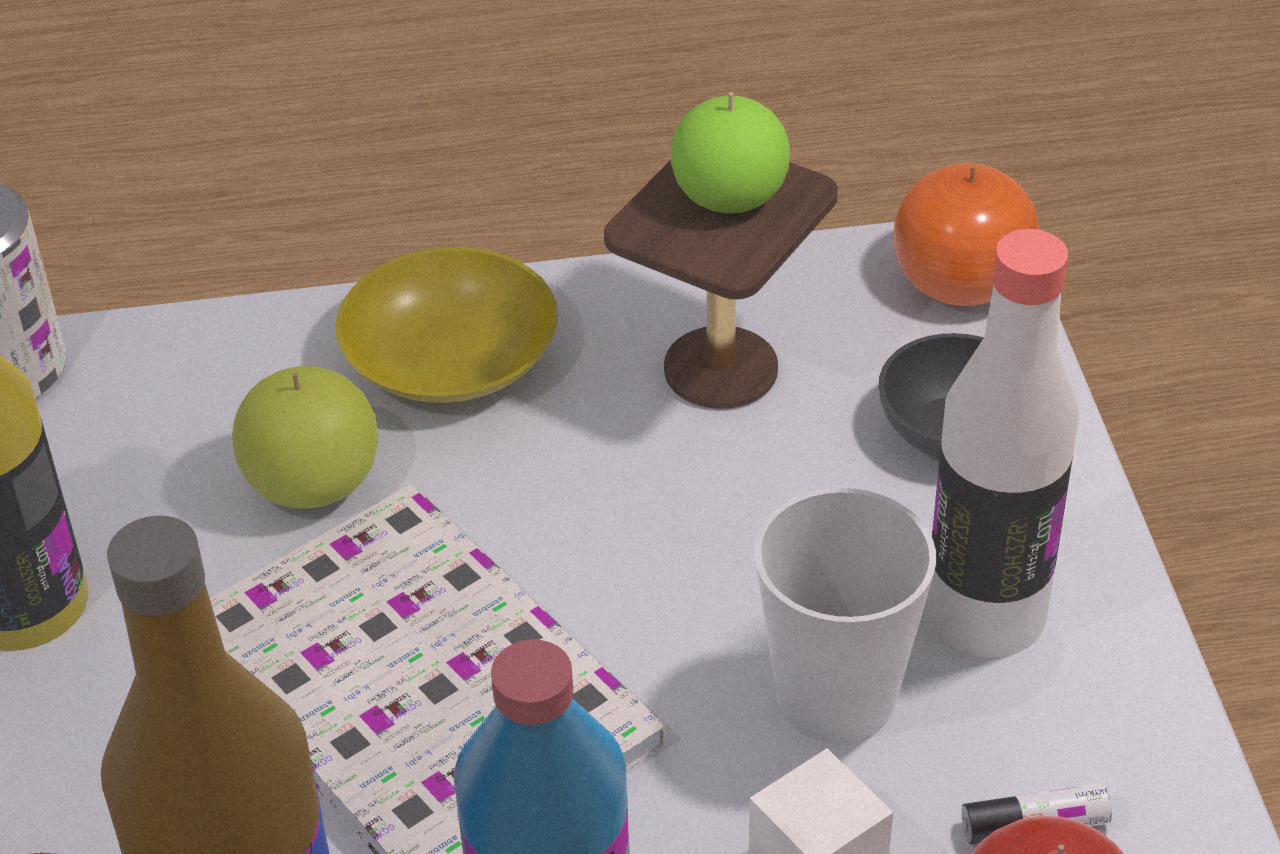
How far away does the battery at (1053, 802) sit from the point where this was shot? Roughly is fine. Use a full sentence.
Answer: The z-distance from the camera to the battery at (1053, 802) is 1.03 m.
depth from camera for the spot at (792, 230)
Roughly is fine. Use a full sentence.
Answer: The depth at the spot at (792, 230) is 1.17 m.
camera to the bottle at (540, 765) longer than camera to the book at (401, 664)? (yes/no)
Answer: No.
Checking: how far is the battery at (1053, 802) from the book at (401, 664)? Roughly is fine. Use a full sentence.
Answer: From the battery at (1053, 802) to the book at (401, 664) it is 0.31 m.
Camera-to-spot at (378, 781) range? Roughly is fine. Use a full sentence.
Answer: The camera sees the spot at (378, 781) at a depth of 1.05 m.
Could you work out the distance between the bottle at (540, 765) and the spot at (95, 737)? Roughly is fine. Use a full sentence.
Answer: The Euclidean distance from the bottle at (540, 765) to the spot at (95, 737) measures 0.32 m.
